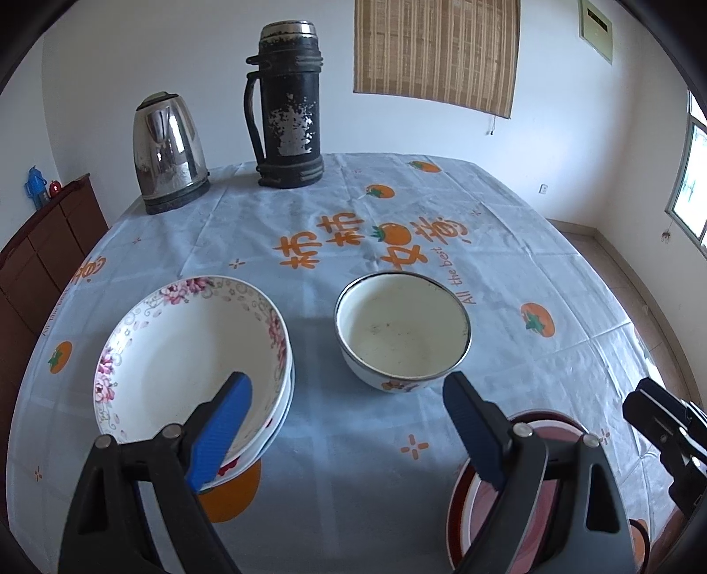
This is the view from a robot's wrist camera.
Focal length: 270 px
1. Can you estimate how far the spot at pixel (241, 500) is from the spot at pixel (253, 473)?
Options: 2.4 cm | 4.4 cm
2.4 cm
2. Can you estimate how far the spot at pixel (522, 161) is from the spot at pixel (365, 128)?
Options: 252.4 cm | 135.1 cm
135.1 cm
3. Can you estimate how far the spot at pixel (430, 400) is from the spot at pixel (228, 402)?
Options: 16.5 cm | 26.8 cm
16.5 cm
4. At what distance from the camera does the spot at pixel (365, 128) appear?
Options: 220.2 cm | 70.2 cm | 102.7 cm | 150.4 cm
150.4 cm
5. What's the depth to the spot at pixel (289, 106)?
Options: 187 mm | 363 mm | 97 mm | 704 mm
363 mm
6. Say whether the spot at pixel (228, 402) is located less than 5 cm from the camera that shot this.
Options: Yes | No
No
